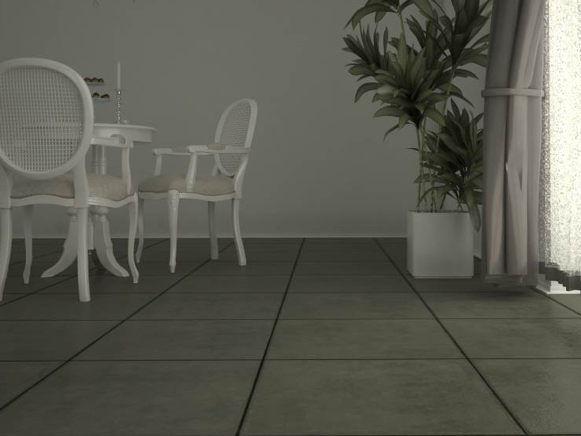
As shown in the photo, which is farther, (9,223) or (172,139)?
(172,139)

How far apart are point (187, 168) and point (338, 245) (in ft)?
5.41

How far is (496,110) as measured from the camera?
3.03m

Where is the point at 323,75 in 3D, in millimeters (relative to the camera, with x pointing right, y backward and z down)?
(297, -6188, -1288)

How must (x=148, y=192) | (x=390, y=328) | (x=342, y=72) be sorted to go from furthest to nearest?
(x=342, y=72)
(x=148, y=192)
(x=390, y=328)

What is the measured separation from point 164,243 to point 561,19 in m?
3.88

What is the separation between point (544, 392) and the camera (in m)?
1.77

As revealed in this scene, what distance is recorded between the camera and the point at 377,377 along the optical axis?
1.92 metres

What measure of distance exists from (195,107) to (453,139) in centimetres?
305

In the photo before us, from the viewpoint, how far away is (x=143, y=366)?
208 cm

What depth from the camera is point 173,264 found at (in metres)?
4.03

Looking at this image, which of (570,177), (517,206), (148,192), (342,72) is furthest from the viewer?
(342,72)

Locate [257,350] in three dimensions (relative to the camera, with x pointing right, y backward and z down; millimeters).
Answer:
(-102, -2238, 418)

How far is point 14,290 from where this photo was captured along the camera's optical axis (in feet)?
11.4

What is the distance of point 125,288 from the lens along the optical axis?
11.5 ft

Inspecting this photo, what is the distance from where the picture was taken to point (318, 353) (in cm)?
219

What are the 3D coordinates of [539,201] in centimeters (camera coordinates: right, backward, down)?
(115, -315, -8)

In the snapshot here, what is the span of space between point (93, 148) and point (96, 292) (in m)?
1.02

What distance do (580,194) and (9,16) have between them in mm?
5460

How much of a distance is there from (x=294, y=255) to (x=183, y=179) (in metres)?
1.14

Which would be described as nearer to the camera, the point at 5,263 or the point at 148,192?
the point at 5,263

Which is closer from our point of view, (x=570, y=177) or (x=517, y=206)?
(x=570, y=177)

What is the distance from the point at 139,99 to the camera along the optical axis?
6.29 metres
